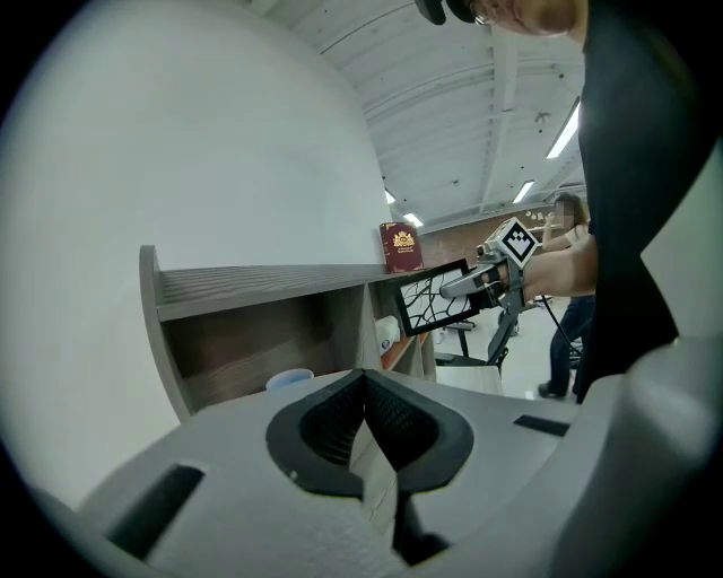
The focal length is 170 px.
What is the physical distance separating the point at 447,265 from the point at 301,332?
1.072 ft

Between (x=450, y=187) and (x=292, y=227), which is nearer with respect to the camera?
(x=292, y=227)

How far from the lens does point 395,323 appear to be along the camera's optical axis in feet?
1.632

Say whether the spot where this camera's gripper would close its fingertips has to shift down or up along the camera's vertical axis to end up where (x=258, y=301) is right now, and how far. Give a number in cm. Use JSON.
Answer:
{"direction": "up", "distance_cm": 3.9}

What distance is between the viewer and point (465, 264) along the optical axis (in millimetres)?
297

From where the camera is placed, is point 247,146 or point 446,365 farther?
point 446,365

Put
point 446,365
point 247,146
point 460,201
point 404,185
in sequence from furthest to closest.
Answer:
point 460,201 > point 404,185 > point 446,365 > point 247,146

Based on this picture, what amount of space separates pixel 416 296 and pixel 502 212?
5.725 m

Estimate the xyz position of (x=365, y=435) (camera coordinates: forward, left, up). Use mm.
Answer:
(455, -14, -484)

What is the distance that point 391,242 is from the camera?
697 mm

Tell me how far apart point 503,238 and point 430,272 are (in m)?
0.141

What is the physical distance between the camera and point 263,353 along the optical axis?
0.267 m

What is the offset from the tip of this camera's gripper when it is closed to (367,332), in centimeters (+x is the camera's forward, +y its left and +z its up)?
(23.0, -0.6, -3.9)

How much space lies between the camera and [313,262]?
0.391 metres

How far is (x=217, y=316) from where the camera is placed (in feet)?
0.703

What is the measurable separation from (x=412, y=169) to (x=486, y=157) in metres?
1.292

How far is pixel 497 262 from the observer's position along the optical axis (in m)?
0.245

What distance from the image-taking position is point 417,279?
1.029 feet

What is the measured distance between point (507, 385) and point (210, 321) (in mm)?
2454

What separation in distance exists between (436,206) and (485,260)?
444.9cm

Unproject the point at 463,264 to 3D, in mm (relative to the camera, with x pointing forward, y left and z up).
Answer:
(298, -197, 44)

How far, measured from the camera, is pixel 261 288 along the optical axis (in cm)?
26.7

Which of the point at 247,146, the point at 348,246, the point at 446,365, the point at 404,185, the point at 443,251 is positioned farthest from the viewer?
the point at 443,251

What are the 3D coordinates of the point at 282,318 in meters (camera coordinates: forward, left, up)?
(0.313, 0.152, -0.062)

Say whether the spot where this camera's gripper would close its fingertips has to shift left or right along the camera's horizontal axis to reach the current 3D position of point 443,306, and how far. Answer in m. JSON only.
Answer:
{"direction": "right", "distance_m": 0.150}

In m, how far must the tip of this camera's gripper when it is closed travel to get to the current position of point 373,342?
0.236
